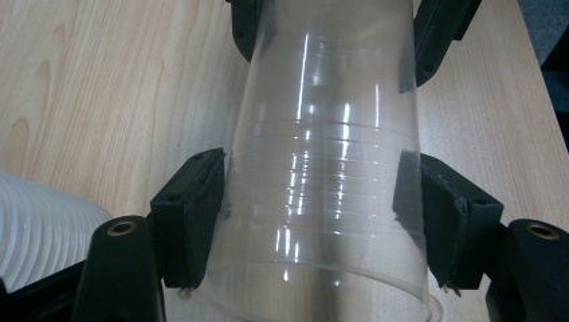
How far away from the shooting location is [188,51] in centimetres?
21.2

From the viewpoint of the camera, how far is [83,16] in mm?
235

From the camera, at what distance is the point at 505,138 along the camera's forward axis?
0.169 meters

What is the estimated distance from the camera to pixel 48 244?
0.116 metres

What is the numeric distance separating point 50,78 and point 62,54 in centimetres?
2.3

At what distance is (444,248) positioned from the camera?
0.245 ft

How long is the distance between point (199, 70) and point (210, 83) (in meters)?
0.015

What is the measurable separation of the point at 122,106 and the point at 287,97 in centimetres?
15.3

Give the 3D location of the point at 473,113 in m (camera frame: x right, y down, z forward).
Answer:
(0.116, -0.029, 0.177)

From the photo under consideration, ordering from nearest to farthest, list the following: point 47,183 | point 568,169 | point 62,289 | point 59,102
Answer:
point 62,289, point 568,169, point 47,183, point 59,102

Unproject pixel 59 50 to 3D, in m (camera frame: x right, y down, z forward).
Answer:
(-0.173, -0.086, 0.223)

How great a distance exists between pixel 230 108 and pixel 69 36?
15.3 cm

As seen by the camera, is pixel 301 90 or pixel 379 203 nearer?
pixel 379 203

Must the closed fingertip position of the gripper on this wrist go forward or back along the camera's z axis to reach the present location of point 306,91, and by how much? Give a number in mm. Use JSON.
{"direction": "back", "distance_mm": 19}

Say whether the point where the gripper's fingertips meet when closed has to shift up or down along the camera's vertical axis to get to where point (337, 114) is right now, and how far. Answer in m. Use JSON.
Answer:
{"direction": "up", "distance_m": 0.019}

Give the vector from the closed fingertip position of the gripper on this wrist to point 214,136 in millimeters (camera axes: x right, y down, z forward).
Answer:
(-54, -22, 72)

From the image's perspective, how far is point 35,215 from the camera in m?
0.115

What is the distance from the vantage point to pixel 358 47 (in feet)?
0.306

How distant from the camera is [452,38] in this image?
8.7 cm

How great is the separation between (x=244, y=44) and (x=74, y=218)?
11.5cm

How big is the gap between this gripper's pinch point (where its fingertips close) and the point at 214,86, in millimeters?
119

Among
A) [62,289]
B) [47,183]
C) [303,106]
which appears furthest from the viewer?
[47,183]

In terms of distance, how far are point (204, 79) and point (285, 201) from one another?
15.3cm

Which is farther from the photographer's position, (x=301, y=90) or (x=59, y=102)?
(x=59, y=102)

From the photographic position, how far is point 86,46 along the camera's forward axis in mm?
222

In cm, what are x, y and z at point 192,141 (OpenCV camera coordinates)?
(-5.7, -1.2, 18.4)
